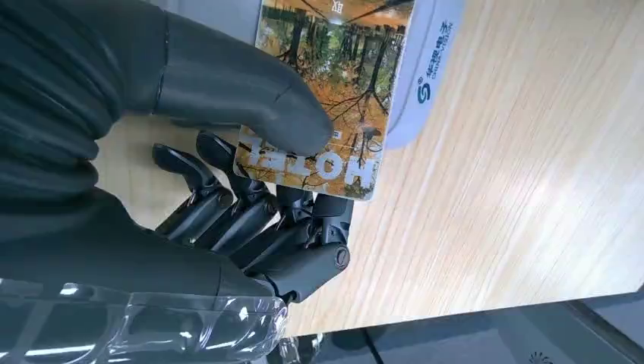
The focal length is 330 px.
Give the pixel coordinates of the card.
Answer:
(326, 99)

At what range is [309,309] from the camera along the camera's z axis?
0.235 m
